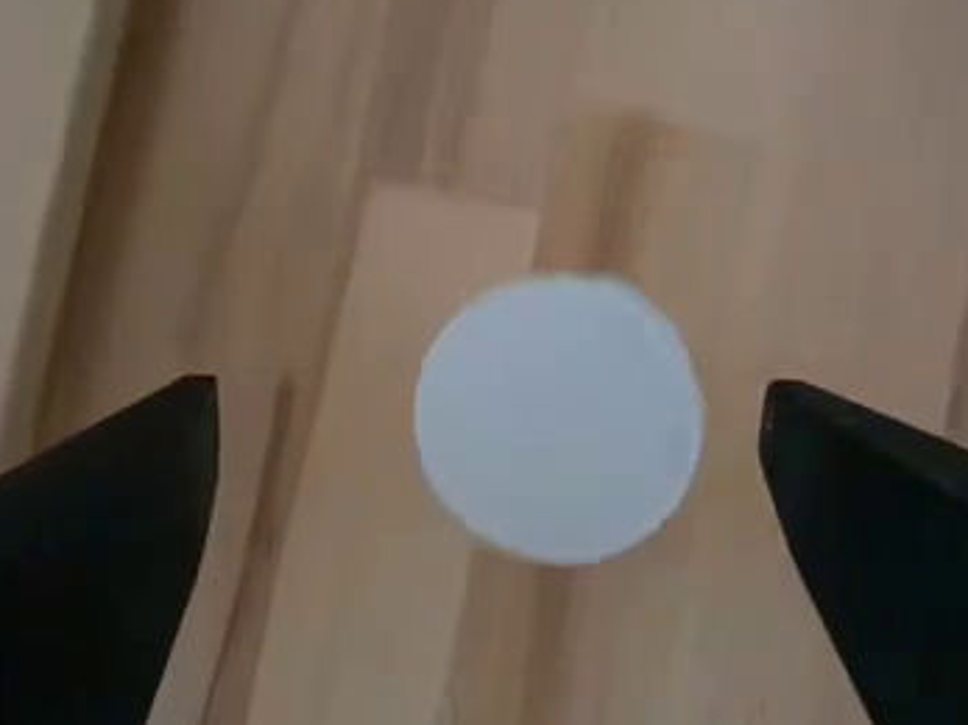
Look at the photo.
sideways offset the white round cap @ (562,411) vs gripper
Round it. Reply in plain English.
Best guess: 0.01 m to the right.
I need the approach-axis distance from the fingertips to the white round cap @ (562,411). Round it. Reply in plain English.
0.03 m from the fingertips.
